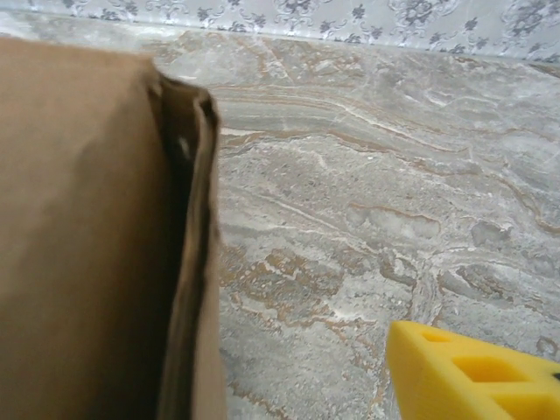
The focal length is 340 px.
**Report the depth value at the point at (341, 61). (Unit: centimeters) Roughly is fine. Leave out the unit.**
31

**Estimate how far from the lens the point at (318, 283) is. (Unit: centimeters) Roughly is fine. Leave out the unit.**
21

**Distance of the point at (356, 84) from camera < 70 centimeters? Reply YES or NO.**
YES.

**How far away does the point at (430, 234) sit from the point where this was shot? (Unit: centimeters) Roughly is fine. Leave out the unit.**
24

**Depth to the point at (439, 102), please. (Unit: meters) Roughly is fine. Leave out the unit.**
0.30

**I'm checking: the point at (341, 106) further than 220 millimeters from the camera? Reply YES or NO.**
YES.

